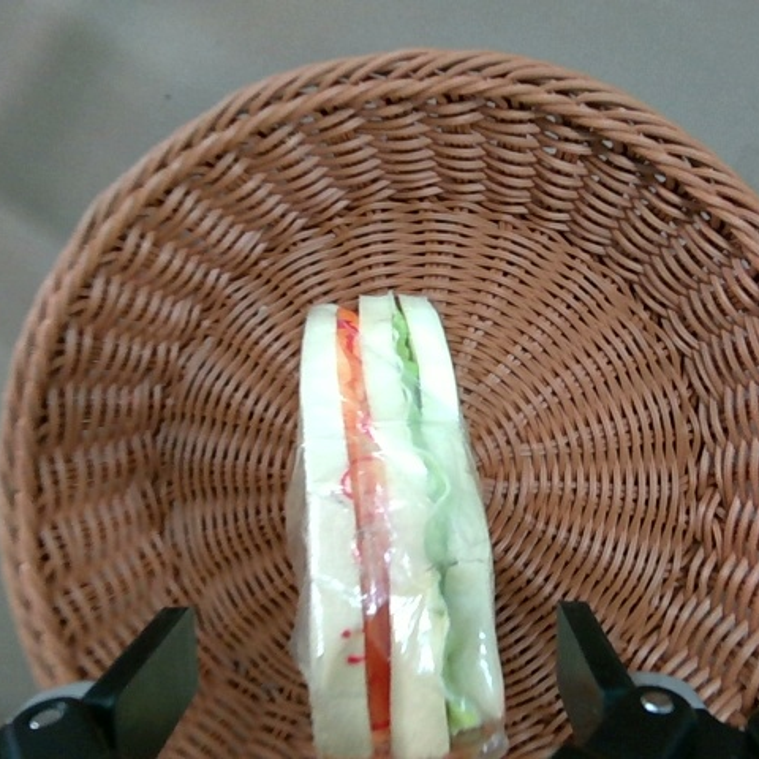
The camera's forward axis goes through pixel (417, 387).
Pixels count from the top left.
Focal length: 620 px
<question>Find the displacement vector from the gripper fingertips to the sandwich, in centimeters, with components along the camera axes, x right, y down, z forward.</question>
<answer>(0.7, 0.7, -1.8)</answer>
